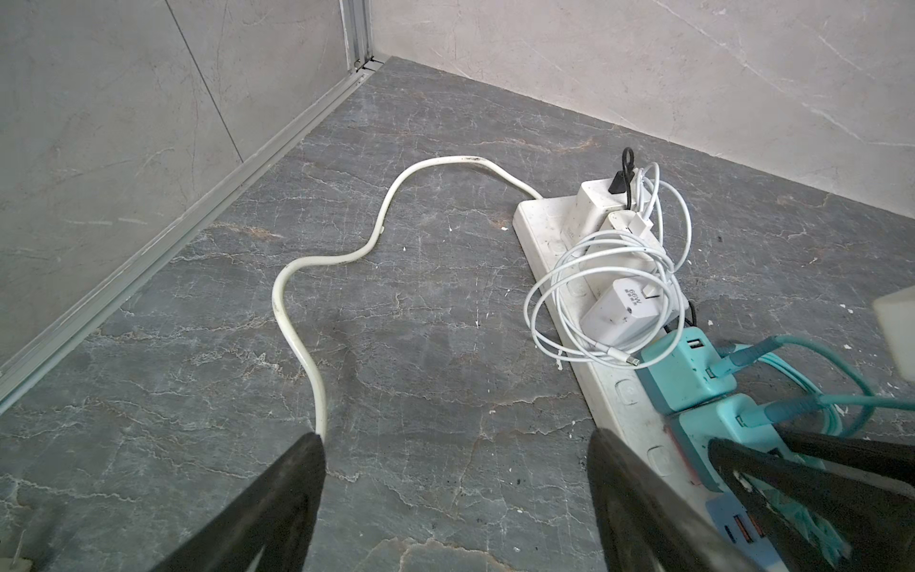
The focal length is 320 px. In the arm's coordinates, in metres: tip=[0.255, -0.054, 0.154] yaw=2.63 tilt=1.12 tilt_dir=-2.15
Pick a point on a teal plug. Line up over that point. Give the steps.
Teal plug: at (678, 384)
Spot straight below the gripper: (426, 497)
Gap right in the image ≈ 0.154 m
Gap up in the image ≈ 0.051 m
Image right, in the arm's axes = (cos(yaw), sin(yaw)) = (cos(2.63), sin(2.63)) = (-0.872, 0.490)
Image up, in the arm's axes = (-sin(yaw), cos(yaw)) = (-0.490, -0.872)
Move = gap right * image right + gap up * image up = 0.154 * (-0.872, 0.490) + 0.051 * (-0.490, -0.872) = (-0.159, 0.031) m
New position = tip + move = (0.255, -0.054) + (-0.159, 0.031) = (0.096, -0.023) m
Length of the move = sqrt((-0.159)^2 + 0.031^2) = 0.162 m
Lined up before the move (within 0.02 m)? 0.162 >= 0.02, so no
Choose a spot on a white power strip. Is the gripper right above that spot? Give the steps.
White power strip: at (624, 412)
Spot straight below the gripper: (426, 497)
Gap right in the image ≈ 0.134 m
Gap up in the image ≈ 0.043 m
Image right, in the arm's axes = (cos(yaw), sin(yaw)) = (cos(2.63), sin(2.63)) = (-0.872, 0.490)
Image up, in the arm's axes = (-sin(yaw), cos(yaw)) = (-0.490, -0.872)
Move = gap right * image right + gap up * image up = 0.134 * (-0.872, 0.490) + 0.043 * (-0.490, -0.872) = (-0.138, 0.028) m
New position = tip + move = (0.255, -0.054) + (-0.138, 0.028) = (0.117, -0.026) m
Length of the move = sqrt((-0.138)^2 + 0.028^2) = 0.141 m
Lined up (within 0.02 m)? 0.141 >= 0.02, so no
